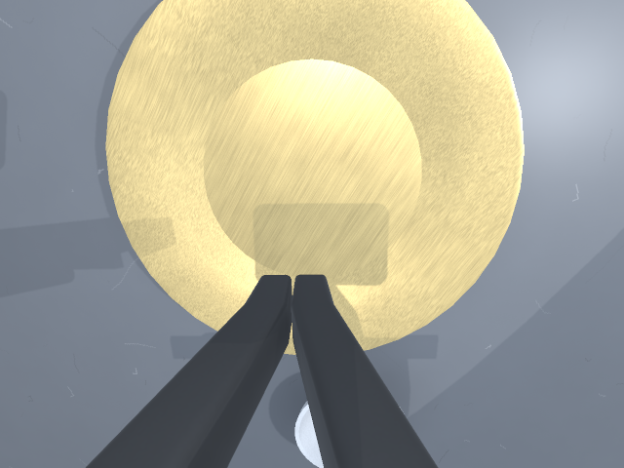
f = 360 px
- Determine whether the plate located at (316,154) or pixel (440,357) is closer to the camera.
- It looks like the plate located at (316,154) is nearer.
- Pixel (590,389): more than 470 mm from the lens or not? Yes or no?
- no
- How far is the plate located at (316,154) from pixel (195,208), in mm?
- Roughly 83 mm in a straight line.
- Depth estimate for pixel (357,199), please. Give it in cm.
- It's 22.3 cm away.
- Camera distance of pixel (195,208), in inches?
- About 8.9 in.
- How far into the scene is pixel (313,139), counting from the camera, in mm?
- About 212 mm from the camera.
